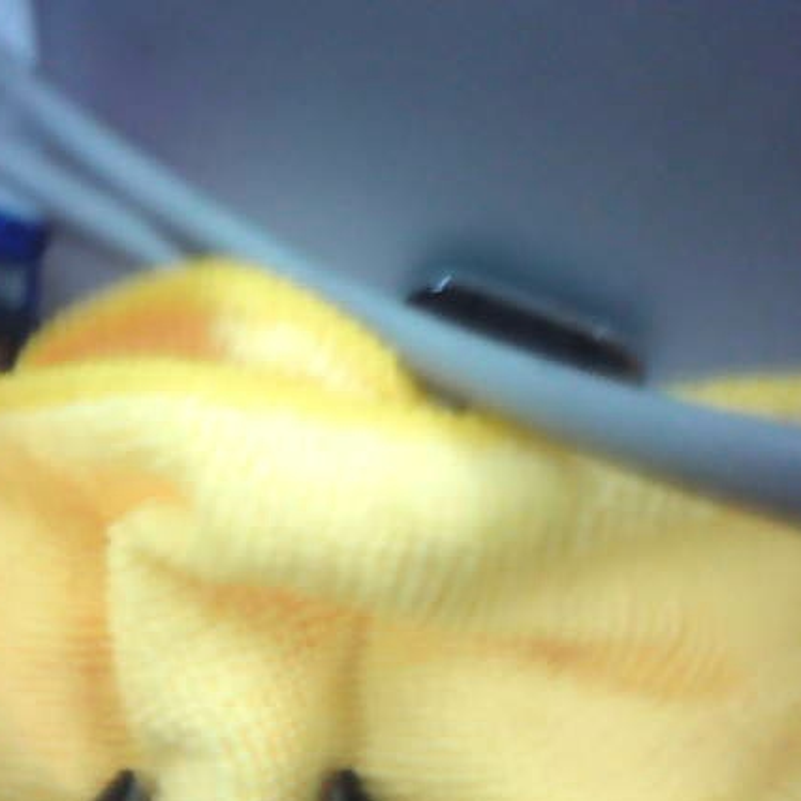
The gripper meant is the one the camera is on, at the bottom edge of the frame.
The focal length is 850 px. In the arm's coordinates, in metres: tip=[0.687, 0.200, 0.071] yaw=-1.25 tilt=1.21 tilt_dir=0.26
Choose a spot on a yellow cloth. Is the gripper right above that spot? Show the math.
Yellow cloth: at (196, 549)
Where the gripper would land: (237, 781)
Gap right in the picture ≈ -0.008 m
Gap up in the picture ≈ 0.016 m
Picture right, in the arm's axes = (cos(yaw), sin(yaw)) = (cos(-1.25), sin(-1.25)) = (0.315, -0.949)
Picture up, in the arm's axes = (-sin(yaw), cos(yaw)) = (0.949, 0.315)
Move = gap right × picture right + gap up × picture up = -0.008 × (0.315, -0.949) + 0.016 × (0.949, 0.315) = (0.013, 0.013) m
Goal = tip + move = (0.687, 0.200) + (0.013, 0.013) = (0.700, 0.213) m
Distance to move = √(0.013² + 0.013²) = 0.018 m
Lined up (within 0.02 m)? 0.018 < 0.02, so yes
